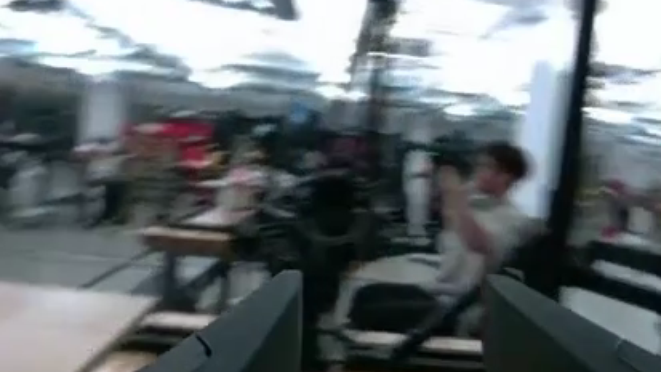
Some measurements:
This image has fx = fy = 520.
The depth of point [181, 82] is 529.5 centimetres.
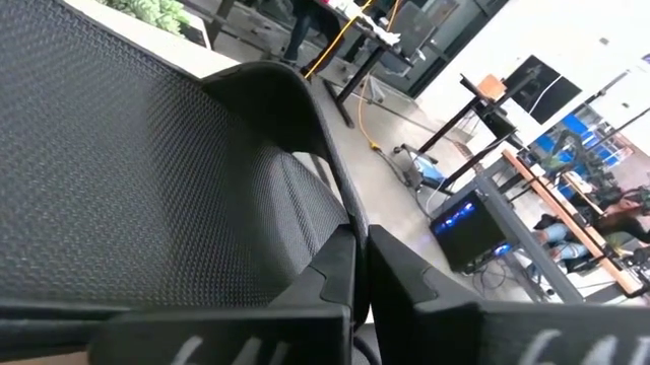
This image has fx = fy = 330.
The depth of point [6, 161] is 9.9 centimetres.
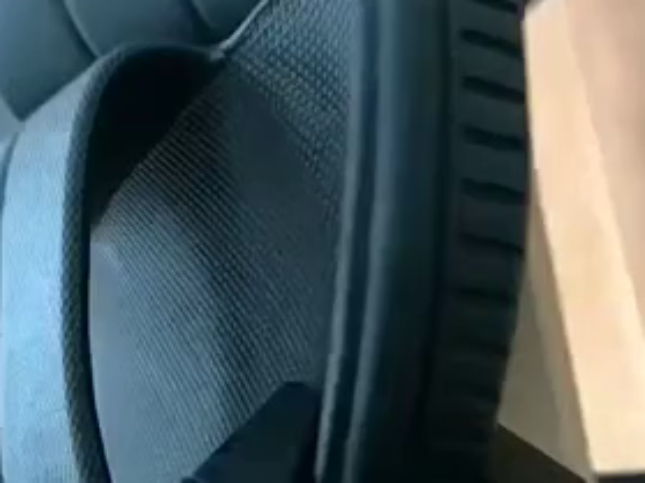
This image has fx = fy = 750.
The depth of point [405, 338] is 7.2 centimetres.
